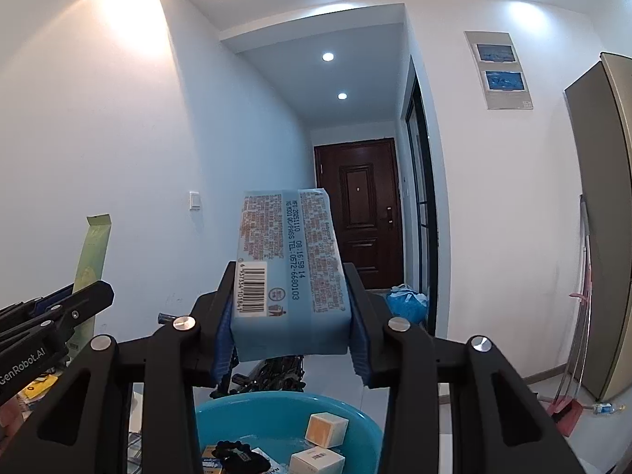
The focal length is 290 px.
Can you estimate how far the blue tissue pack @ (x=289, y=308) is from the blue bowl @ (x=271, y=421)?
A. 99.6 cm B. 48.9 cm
B
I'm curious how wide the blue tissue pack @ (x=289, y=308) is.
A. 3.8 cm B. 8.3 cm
A
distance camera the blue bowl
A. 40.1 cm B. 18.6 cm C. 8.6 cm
A
